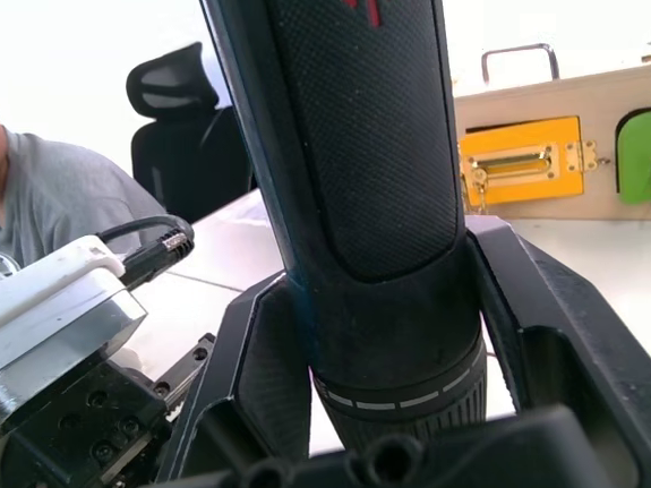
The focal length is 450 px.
Prompt: checking depth order, the seated person at 44,205 or the spot at 51,275 nearer the camera?
Response: the spot at 51,275

Prompt: I want the one farther from the camera, the spot at 301,370 or the spot at 19,369.
Response: the spot at 19,369

Prompt: How far does the spot at 279,136 lie from the point of view of this shot in m?
Response: 0.063 m

